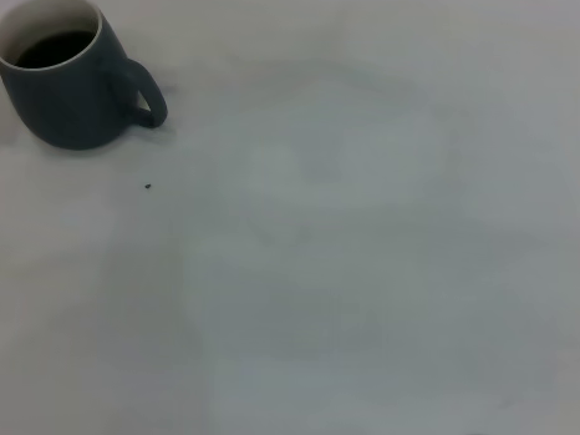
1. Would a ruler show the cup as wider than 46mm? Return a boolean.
true
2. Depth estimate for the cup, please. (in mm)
550
